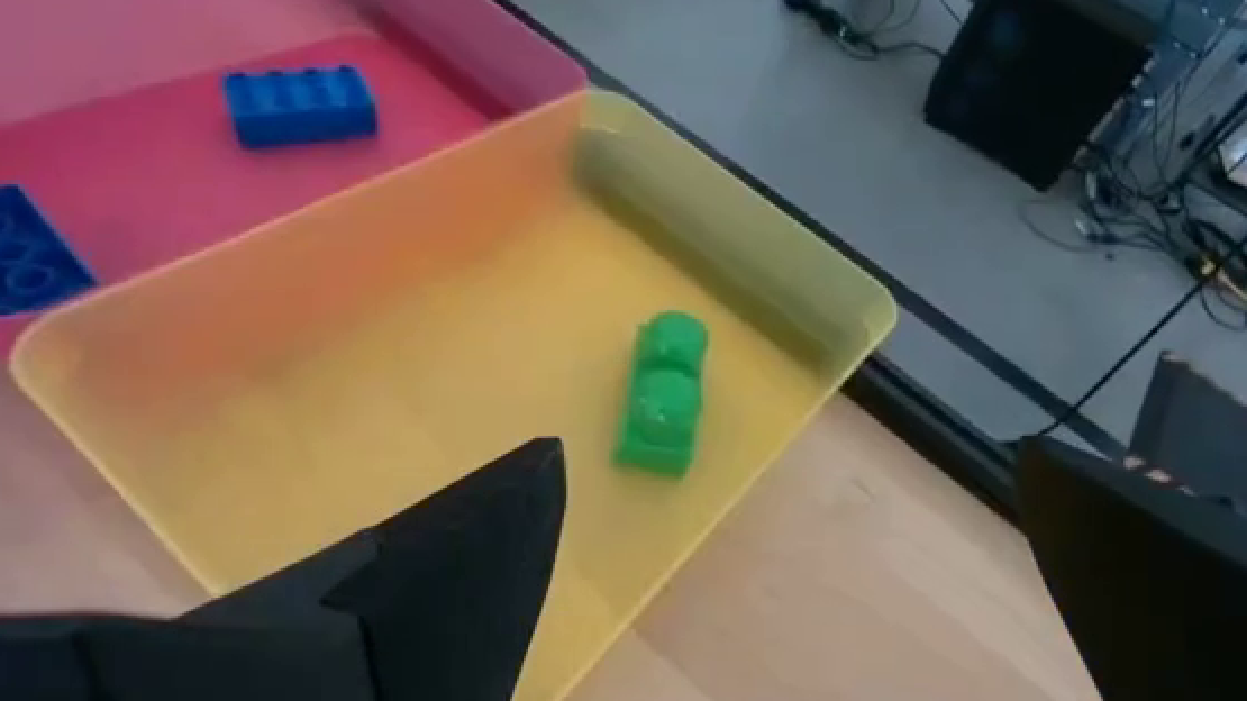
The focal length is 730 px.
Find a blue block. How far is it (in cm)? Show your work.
Position in the image: (308, 104)
Opposite edges: (298, 71), (304, 143)
Size in the image = √((304 − 298)² + (143 − 71)²) = 72 px
Real size ≈ 3.6 cm
Depth = focal length × real size / size in the image = 730 × 3.6 / 72 = 36.5 cm
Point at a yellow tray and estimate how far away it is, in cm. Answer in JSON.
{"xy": [284, 383], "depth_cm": 28.2}
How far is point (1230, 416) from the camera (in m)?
1.795
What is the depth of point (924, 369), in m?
1.611
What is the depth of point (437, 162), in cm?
29.1
